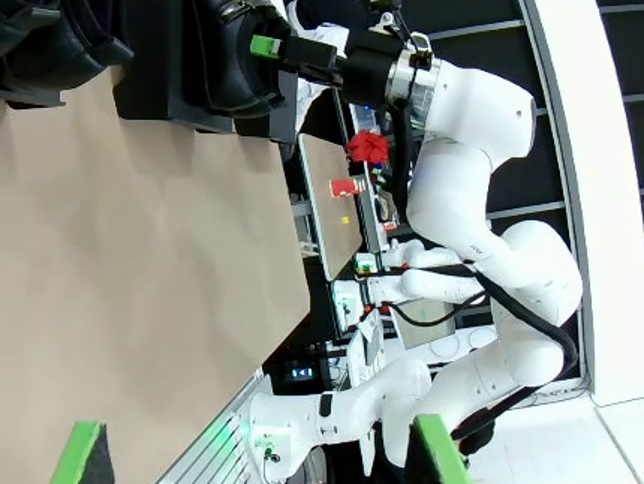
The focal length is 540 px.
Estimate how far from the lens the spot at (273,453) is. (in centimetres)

107.6 centimetres

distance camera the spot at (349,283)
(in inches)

88.7 inches

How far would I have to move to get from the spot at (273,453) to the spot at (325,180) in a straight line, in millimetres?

1470 millimetres

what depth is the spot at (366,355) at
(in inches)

98.6 inches

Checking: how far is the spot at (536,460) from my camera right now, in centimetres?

361.0 centimetres

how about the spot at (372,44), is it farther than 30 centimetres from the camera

yes

